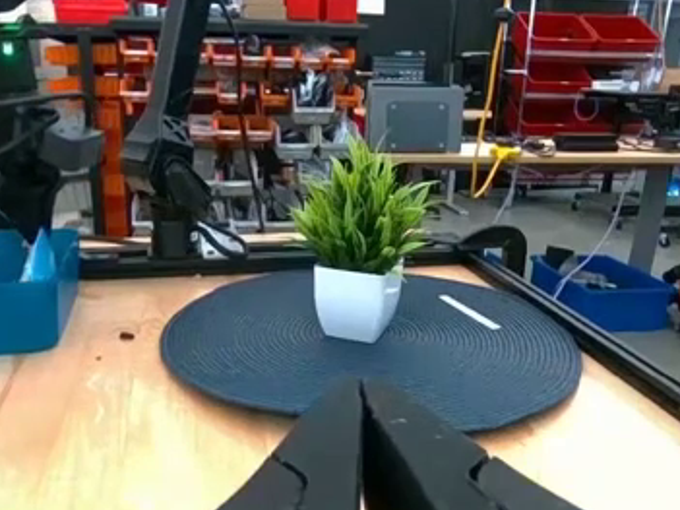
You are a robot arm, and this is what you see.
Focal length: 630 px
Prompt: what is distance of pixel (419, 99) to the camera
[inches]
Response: about 97.6 in

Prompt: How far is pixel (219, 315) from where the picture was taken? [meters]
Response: about 0.617 m

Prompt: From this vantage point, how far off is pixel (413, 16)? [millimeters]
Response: about 4710 mm

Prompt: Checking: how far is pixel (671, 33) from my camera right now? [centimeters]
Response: about 519.7 cm

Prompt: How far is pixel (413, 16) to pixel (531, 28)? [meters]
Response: about 0.880 m

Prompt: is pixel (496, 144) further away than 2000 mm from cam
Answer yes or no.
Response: yes

